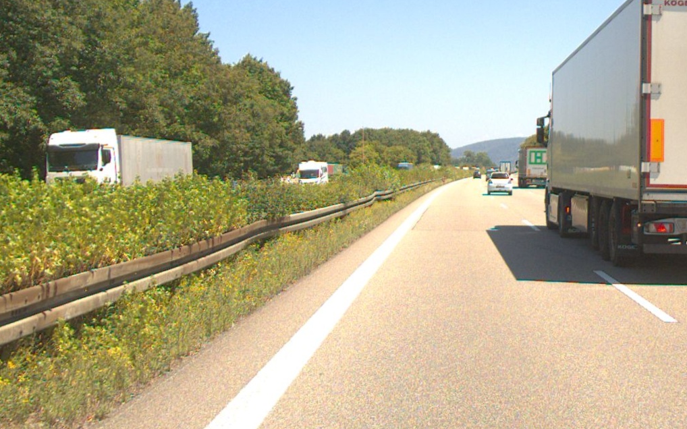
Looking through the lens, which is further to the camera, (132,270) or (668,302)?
(668,302)

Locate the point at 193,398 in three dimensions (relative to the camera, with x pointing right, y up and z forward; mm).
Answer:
(-1000, -1178, 7579)

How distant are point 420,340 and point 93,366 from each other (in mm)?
3436

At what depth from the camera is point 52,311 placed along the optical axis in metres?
7.90

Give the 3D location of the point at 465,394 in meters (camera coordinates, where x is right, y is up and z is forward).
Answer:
(0.85, -1.20, 7.66)

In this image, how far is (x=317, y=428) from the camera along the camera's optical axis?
21.6 feet

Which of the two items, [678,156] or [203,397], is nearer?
[203,397]

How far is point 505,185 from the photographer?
71.8 meters

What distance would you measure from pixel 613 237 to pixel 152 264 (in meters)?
10.4

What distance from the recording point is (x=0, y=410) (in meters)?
6.56

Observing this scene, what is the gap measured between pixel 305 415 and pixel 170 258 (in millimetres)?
4177

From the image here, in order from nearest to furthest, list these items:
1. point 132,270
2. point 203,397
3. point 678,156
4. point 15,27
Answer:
1. point 203,397
2. point 132,270
3. point 678,156
4. point 15,27

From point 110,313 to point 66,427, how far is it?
8.95ft

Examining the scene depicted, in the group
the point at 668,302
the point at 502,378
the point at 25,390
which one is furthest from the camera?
the point at 668,302

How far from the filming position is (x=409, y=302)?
12.9 metres

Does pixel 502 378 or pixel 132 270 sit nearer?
pixel 502 378

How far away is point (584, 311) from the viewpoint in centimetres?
1199

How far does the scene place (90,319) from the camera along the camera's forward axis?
9182 mm

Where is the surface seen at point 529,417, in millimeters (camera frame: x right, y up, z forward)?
(1160, -1216, 6787)

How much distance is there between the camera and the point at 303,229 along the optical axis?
69.7 ft

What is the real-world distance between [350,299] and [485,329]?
285cm

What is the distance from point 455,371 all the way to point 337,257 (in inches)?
439

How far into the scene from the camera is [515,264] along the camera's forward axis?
18.1m
